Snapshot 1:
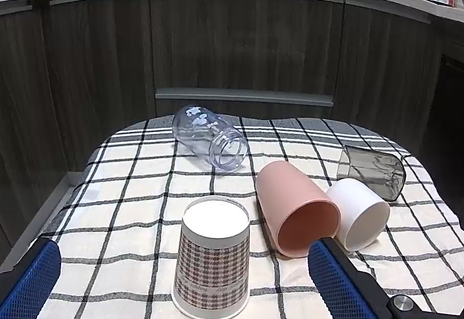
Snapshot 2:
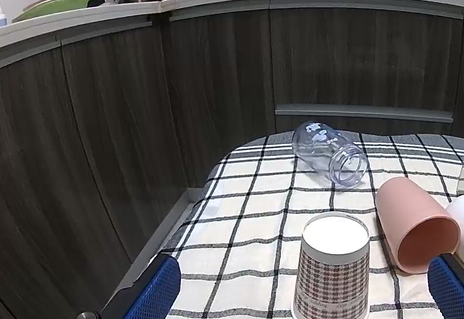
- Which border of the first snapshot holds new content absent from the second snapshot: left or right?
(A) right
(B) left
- A
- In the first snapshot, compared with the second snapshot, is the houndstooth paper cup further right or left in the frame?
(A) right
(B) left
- B
